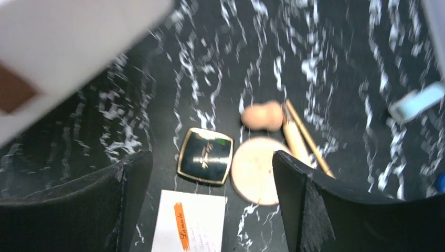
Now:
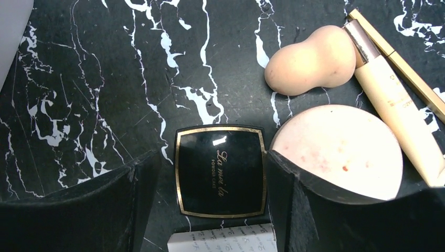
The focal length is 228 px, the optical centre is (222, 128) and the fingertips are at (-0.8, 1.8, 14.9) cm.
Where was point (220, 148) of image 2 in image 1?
[210, 142]
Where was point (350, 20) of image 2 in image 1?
[284, 103]
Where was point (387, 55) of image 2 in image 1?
[298, 125]
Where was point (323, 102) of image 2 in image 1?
[265, 137]
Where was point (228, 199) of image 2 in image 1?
[206, 170]
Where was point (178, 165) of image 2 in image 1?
[185, 145]
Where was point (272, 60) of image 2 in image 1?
[245, 110]
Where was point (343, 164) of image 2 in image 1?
[269, 169]
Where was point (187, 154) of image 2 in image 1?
[191, 140]
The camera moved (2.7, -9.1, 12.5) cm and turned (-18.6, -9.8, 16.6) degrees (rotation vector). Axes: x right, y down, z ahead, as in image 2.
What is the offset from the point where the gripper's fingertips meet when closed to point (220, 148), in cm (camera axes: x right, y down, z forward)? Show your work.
Match in image 1: (210, 142)
Lens distortion: small
With the camera's turn undone = (210, 142) rotated by (18.6, 9.8, -16.6) degrees = (243, 64)
Disparity in y = 64 - 148 = -84 px
Pixels from centre = 64 - 128 = -64 px
Depth = (focal length × move down - pixels from centre × move ahead) / disparity = (228 × (-9.1) - (-64) × 12.5) / (-84) = (-2074.8 - (-800)) / (-84) = -1274.8 / (-84) = 15.2 cm
Right of the camera = (x - centre x) × depth / focal length = (220 - 222) × 15.2 / 228 = -0.1 cm
Down from the camera = (y - centre y) × depth / focal length = (148 - 128) × 15.2 / 228 = 1.3 cm
From the fingertips = (right, down, depth) - fingertips = (-0.1, 1.3, 15.2) - (-0.8, 1.8, 14.9) = (0.7, -0.5, 0.3) cm
Between the fingers? yes
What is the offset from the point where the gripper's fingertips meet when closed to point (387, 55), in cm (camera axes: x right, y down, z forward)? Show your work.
Match in image 1: (298, 125)
Lens distortion: small
With the camera's turn undone = (298, 125) rotated by (18.6, 9.8, -16.6) degrees = (336, 13)
Disparity in x = 336 - 387 = -51 px
Pixels from centre = 336 - 222 = 114 px
Depth = (focal length × move right - pixels from centre × move ahead) / disparity = (228 × 2.7 - 114 × 12.5) / (-51) = (615.6 - 1425) / (-51) = -809.4 / (-51) = 15.9 cm
Right of the camera ≈ 11.7 cm
Down from the camera ≈ -5.1 cm
From the fingertips = (right, down, depth) - fingertips = (11.7, -5.1, 15.9) - (-0.8, 1.8, 14.9) = (12.5, -6.9, 1.0) cm
Between the fingers? no
